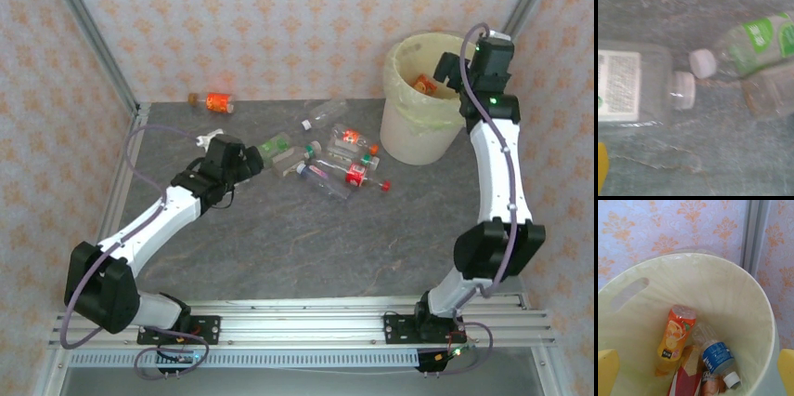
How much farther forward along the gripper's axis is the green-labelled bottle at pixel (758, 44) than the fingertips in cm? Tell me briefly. Roughly 18 centimeters ahead of the tips.
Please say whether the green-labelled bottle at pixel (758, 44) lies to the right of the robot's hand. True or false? true
